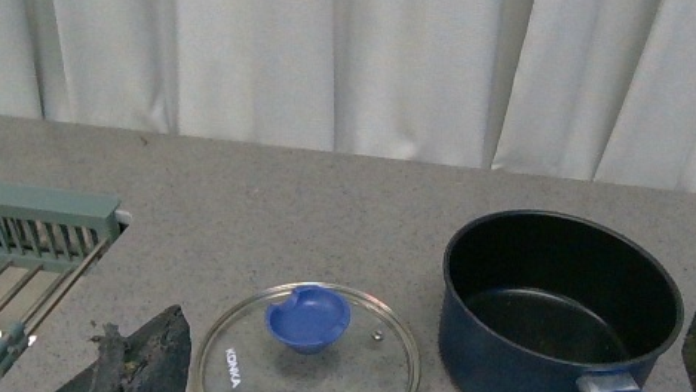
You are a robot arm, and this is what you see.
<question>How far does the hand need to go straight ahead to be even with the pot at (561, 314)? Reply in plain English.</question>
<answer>I'd say 32.3cm.</answer>
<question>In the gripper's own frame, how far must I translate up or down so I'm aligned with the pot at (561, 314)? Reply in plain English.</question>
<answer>The gripper should go 25.9cm down.</answer>
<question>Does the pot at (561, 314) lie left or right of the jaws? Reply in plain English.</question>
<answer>Hmm, right.</answer>
